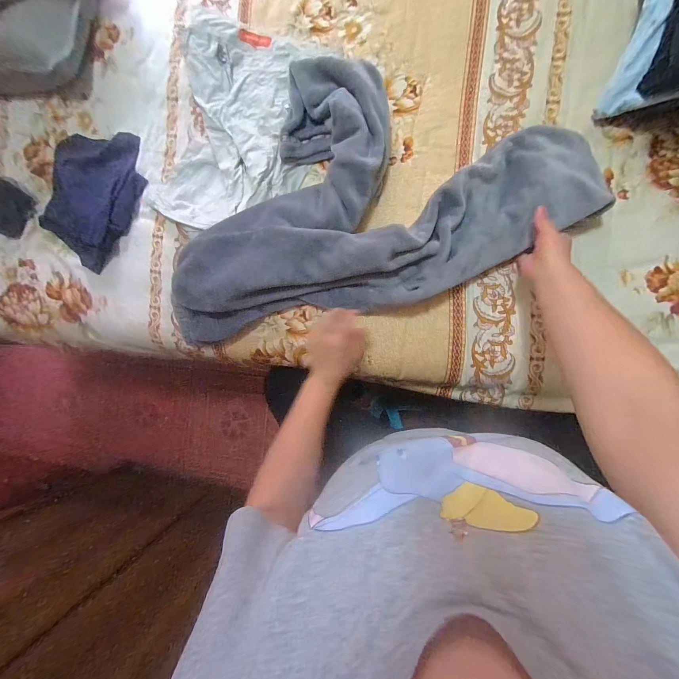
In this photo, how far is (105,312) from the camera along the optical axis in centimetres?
61.5

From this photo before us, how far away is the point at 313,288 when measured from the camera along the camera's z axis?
51.4 centimetres

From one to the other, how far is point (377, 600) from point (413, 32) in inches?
33.74

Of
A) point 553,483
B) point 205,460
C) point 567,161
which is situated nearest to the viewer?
point 553,483

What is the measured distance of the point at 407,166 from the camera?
549 millimetres

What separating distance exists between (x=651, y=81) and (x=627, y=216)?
19.3 cm

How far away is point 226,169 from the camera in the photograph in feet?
1.920

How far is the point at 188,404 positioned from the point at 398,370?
37.26 inches

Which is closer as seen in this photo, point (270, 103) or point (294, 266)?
point (294, 266)

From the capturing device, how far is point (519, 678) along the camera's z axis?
0.143m

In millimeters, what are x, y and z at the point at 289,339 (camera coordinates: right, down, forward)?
(-100, 0, 572)

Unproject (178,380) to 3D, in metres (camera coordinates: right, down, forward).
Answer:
(-0.629, 0.159, 1.121)

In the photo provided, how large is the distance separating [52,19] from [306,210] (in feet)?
2.319

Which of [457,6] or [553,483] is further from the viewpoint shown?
[457,6]

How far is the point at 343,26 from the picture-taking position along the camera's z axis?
0.570 metres

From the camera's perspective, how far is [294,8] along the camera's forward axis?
590 millimetres

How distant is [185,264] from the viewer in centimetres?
51.3

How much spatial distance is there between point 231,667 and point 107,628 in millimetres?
774

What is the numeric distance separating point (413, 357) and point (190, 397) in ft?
3.137

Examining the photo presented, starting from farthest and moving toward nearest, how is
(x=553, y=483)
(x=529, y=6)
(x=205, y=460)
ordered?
1. (x=205, y=460)
2. (x=529, y=6)
3. (x=553, y=483)

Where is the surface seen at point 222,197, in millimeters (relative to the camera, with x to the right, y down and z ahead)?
(-245, -299, 601)

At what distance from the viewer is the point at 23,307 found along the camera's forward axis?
0.653 m
